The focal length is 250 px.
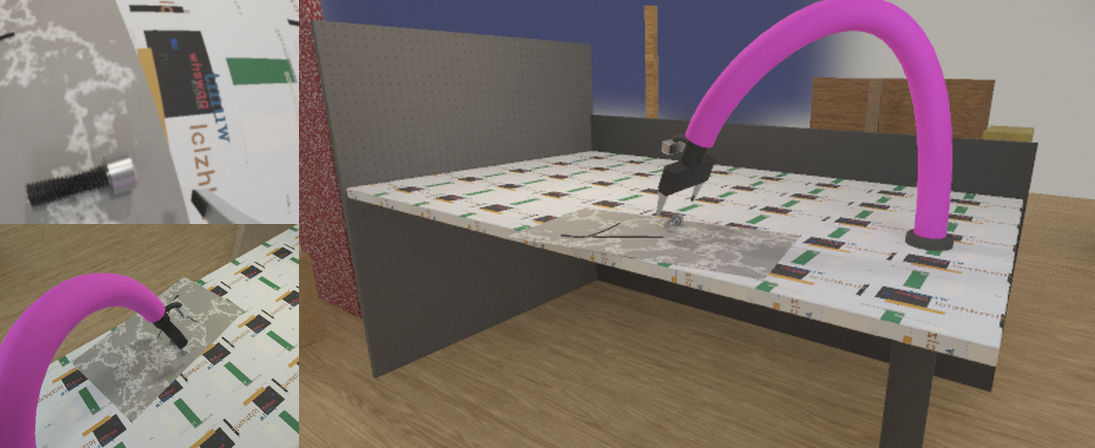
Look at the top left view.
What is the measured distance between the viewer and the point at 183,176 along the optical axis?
175mm

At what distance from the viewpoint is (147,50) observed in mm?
195

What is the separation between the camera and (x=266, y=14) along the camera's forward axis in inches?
9.93

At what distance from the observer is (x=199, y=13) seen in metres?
0.222

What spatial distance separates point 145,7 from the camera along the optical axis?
8.17 inches

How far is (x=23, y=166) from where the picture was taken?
5.74 inches

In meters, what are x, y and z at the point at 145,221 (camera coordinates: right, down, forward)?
(0.000, 0.073, 0.158)

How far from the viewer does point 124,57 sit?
0.187 m

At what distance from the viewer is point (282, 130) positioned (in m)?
0.212

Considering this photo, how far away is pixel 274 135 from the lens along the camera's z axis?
0.680 feet
